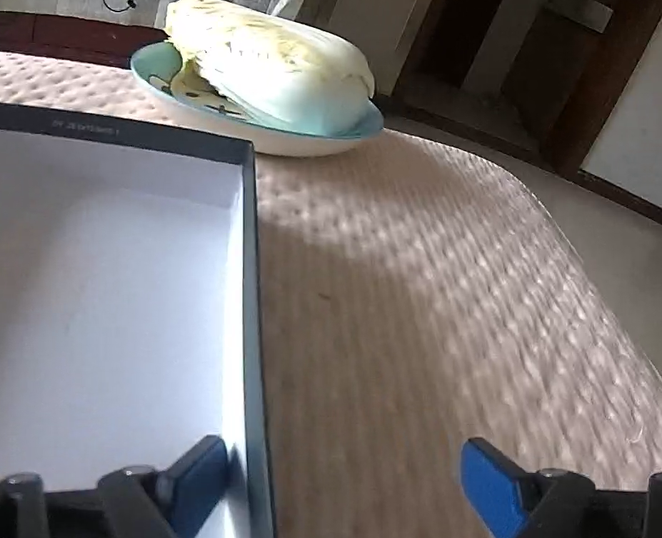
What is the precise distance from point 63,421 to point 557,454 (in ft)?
0.68

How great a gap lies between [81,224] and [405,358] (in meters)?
0.17

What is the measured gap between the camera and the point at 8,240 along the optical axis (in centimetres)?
21.0

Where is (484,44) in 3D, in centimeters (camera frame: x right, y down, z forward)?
(97.4, -146.9, 312.3)

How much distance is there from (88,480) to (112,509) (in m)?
0.08

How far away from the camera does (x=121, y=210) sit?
256 millimetres

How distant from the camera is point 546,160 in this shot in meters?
2.55

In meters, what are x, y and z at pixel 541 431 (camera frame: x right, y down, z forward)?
(0.100, 0.076, 0.230)

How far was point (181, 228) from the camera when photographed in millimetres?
262

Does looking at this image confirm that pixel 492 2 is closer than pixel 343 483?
No

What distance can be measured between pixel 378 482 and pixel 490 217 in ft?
0.93

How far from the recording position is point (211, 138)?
10.73 inches

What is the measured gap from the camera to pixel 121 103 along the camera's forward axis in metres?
0.37

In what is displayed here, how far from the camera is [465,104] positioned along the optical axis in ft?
9.33

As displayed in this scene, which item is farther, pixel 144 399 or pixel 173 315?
pixel 173 315

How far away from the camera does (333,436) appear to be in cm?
19.2

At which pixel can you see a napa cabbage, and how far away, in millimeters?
(267, 72), 349 millimeters

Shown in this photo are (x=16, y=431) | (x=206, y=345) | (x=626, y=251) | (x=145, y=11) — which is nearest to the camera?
(x=16, y=431)
